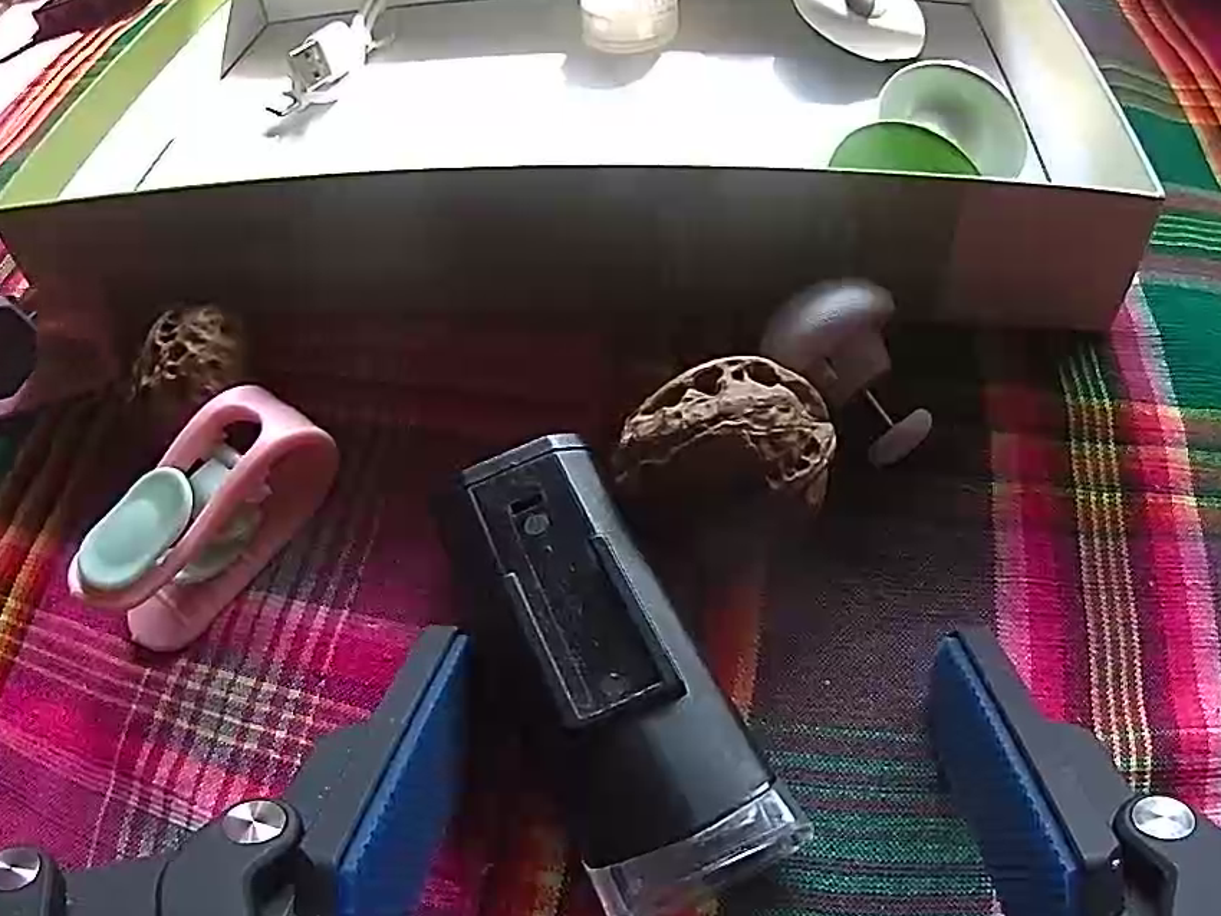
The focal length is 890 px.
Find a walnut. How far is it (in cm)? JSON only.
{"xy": [740, 422], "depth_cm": 12.0}
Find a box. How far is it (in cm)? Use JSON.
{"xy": [500, 170], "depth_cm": 13.8}
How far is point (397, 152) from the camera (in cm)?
20.3
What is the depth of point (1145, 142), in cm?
20.8
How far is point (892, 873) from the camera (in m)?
0.105
